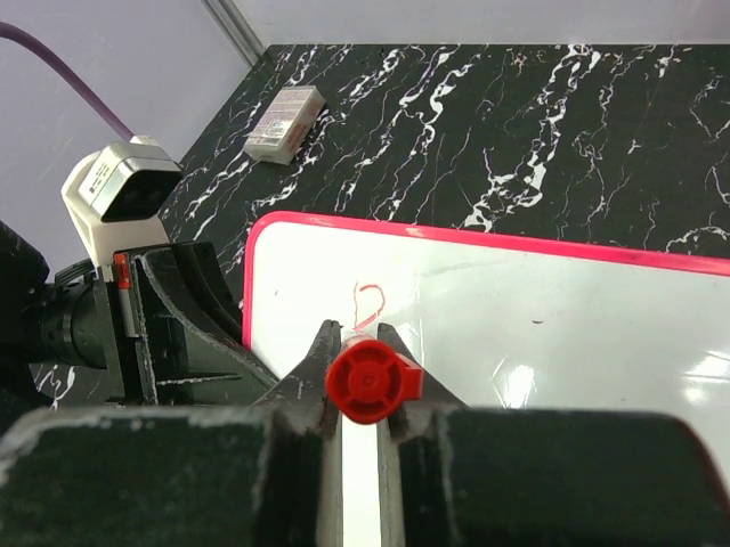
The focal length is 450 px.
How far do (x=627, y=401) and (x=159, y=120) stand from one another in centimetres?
72.4

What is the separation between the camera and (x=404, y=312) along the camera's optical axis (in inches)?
8.43

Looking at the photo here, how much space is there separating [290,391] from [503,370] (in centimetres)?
13.1

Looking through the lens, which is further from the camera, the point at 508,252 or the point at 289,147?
the point at 289,147

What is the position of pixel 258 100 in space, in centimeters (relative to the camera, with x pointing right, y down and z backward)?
(-17.0, -27.2, -68.0)

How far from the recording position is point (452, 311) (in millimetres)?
204

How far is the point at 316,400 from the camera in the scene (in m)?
0.084

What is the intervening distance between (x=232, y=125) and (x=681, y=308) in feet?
2.145

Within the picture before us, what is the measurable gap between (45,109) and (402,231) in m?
0.592

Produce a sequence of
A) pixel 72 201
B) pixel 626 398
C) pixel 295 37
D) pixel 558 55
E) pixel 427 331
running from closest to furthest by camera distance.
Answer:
1. pixel 626 398
2. pixel 427 331
3. pixel 72 201
4. pixel 558 55
5. pixel 295 37

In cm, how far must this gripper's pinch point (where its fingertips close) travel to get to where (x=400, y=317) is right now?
6.8

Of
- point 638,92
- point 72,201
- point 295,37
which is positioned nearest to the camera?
point 72,201

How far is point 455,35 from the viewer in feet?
1.814

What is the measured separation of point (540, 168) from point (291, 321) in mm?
301

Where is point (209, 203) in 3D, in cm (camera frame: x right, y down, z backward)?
(-21.7, -10.2, -60.5)

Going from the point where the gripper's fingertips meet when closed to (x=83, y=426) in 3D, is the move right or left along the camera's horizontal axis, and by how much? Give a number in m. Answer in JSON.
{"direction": "left", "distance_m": 0.020}

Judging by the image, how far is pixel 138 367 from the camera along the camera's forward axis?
26.0cm

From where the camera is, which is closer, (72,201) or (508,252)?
(508,252)

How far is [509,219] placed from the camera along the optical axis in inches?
16.15

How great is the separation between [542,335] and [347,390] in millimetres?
129

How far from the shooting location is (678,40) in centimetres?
42.9

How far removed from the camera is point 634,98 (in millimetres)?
418

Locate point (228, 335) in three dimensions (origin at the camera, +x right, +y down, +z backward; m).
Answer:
(-0.083, 0.034, -0.263)

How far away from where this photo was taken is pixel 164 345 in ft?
0.842

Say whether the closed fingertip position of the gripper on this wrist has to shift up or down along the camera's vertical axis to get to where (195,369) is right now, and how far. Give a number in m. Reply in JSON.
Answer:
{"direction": "down", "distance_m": 0.034}

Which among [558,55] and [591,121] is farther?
[558,55]

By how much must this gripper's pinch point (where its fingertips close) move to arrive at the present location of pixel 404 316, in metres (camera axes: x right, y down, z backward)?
(0.018, -0.001, -0.065)
